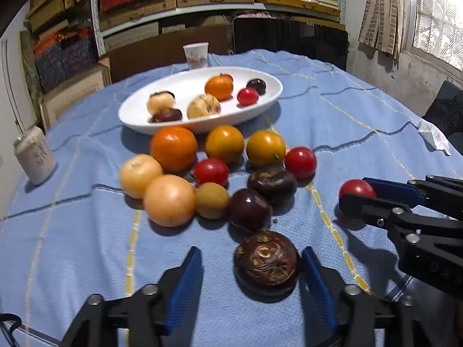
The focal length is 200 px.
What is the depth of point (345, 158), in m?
0.207
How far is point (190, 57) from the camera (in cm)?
43.1
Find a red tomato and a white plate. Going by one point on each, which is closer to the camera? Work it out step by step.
Red tomato: at (299, 162), depth ≈ 16.9 cm
White plate: at (185, 85), depth ≈ 32.9 cm
Depths: 16.9 < 32.9
Answer: red tomato
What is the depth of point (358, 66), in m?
1.276
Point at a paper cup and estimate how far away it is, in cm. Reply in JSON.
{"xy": [196, 53], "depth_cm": 42.3}
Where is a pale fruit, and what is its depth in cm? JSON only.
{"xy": [140, 169], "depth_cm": 15.2}
